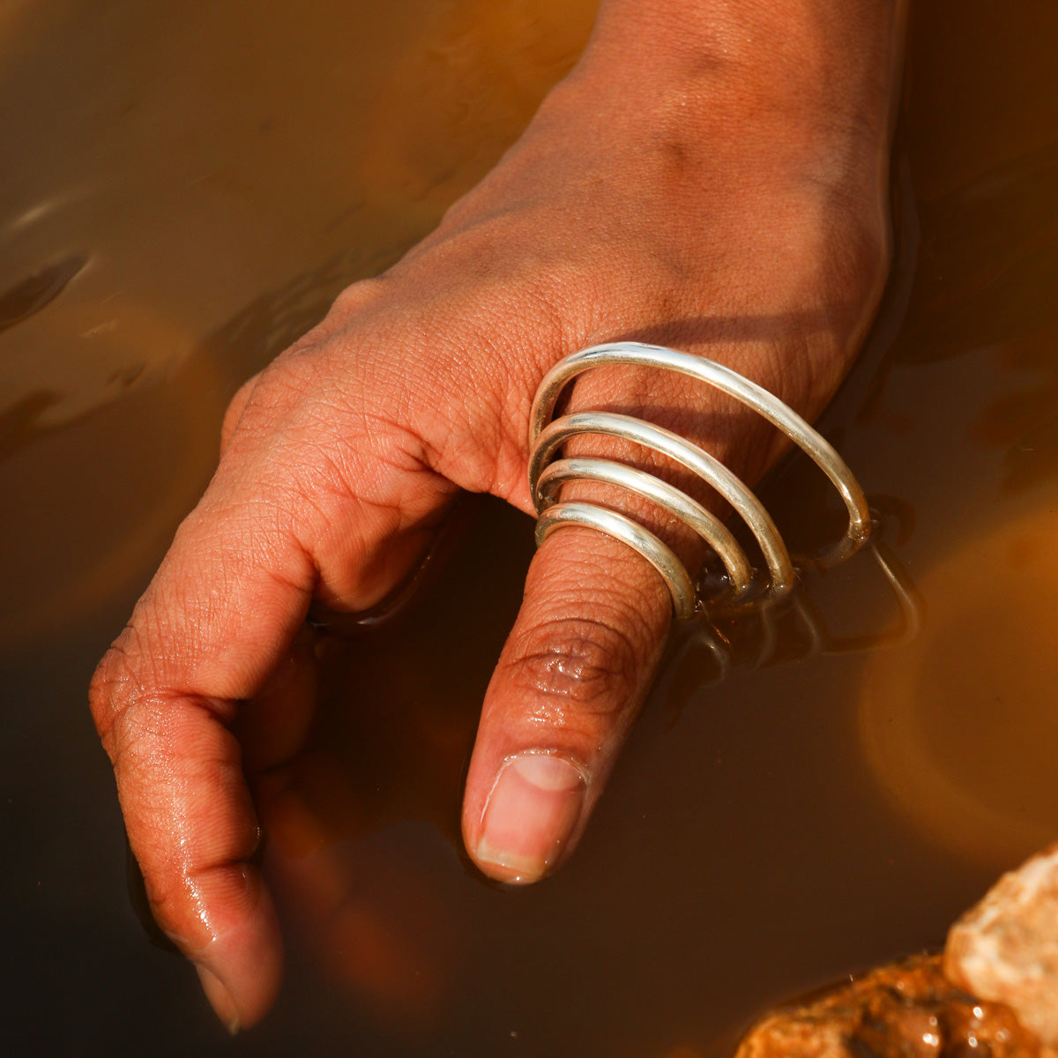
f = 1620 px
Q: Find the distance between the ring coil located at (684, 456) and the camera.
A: 8.8 inches
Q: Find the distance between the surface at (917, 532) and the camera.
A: 9.9 inches
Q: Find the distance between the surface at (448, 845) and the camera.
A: 9.5 inches
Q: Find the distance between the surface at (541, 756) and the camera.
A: 8.8 inches
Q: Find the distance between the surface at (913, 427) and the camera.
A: 10.3 inches
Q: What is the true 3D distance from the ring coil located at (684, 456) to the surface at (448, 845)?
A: 2.7 inches
